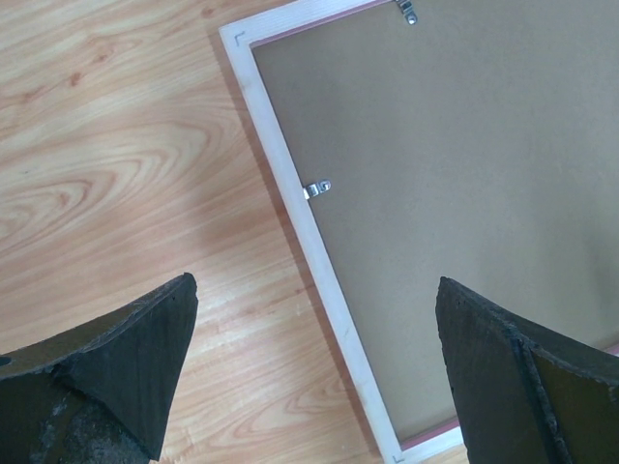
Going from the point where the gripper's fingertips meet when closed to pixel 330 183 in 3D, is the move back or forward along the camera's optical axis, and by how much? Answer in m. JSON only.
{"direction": "forward", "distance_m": 0.149}

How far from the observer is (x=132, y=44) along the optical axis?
273 mm

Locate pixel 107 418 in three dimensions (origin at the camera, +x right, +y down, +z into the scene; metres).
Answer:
(-0.041, 0.038, 0.086)

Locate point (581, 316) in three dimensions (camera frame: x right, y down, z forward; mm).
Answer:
(223, 69, 334)

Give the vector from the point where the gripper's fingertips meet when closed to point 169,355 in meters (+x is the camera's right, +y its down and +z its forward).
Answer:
(-0.043, 0.017, -0.028)

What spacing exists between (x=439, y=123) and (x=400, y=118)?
0.097 feet

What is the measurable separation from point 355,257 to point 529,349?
0.223m

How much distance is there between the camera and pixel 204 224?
0.292 m

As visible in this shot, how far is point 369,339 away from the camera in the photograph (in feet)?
1.037

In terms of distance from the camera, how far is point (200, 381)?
30.5 centimetres

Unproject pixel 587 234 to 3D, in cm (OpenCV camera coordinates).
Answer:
(22.2, 0.2, 32.6)

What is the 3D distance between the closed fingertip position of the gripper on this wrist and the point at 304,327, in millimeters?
168

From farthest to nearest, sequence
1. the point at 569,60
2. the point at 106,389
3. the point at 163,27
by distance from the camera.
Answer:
the point at 569,60 > the point at 163,27 > the point at 106,389

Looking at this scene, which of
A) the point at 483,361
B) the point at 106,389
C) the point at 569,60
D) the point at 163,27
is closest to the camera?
the point at 106,389

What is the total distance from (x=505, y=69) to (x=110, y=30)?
274 mm

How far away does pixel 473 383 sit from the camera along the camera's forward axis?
112mm

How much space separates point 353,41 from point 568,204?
0.207 metres

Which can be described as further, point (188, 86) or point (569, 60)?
point (569, 60)

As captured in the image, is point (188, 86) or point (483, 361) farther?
point (188, 86)

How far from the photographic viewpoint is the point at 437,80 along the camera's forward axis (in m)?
0.298

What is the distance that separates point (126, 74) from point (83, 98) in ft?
0.103

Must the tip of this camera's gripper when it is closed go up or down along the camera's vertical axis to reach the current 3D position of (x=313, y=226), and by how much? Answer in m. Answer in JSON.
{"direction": "up", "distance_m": 0.023}

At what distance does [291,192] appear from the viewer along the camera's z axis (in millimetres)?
291

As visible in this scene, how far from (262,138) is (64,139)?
0.423 feet

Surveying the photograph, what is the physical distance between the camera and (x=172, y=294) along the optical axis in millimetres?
123

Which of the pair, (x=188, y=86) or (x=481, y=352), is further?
(x=188, y=86)

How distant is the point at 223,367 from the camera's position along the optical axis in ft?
1.003
